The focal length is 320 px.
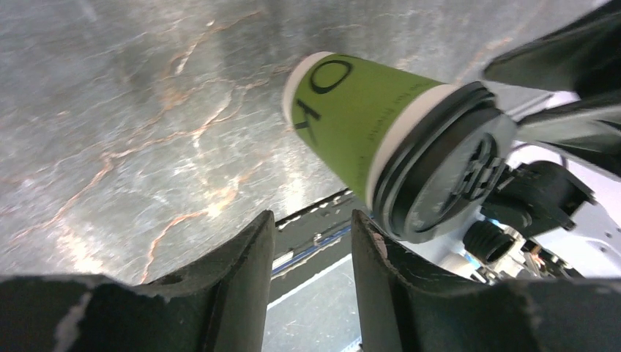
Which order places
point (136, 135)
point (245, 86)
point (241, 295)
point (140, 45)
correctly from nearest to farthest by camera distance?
point (241, 295)
point (140, 45)
point (136, 135)
point (245, 86)

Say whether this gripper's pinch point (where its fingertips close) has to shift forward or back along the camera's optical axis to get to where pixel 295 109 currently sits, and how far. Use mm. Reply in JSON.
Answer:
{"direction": "forward", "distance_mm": 52}

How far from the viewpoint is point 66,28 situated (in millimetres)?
128

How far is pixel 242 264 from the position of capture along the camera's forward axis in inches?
3.33

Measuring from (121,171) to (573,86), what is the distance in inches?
10.92

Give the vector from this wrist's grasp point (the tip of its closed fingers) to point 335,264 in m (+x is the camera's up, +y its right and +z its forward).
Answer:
(-0.092, 0.027, 0.252)

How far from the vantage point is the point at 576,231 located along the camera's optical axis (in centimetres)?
33.9

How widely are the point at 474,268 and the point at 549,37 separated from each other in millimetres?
730

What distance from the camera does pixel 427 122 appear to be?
130mm

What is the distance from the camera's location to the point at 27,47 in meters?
0.125

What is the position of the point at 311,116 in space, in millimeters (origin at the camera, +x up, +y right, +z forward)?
(35, -2, 184)

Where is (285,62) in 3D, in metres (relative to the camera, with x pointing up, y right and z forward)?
(0.073, -0.019, 0.201)

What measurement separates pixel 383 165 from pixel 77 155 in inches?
5.87

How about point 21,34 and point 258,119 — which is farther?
point 258,119

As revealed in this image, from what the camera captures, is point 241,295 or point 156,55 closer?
point 241,295

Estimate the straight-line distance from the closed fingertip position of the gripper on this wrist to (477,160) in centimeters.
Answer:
8.4

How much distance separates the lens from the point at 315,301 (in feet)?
1.401

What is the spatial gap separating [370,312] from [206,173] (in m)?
0.151

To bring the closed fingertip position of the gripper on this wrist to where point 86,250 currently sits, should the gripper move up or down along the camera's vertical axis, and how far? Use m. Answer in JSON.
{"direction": "down", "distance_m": 0.025}

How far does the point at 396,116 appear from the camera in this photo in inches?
5.46

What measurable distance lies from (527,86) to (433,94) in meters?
0.104

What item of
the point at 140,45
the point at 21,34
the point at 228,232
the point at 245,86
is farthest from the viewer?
the point at 228,232

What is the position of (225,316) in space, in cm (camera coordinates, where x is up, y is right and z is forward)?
(-3.0, -1.9, 6.7)

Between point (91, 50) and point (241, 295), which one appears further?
point (91, 50)

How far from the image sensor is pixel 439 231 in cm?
17.5

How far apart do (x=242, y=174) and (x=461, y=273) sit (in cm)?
71.3

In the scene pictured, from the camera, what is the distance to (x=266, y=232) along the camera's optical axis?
12.3cm
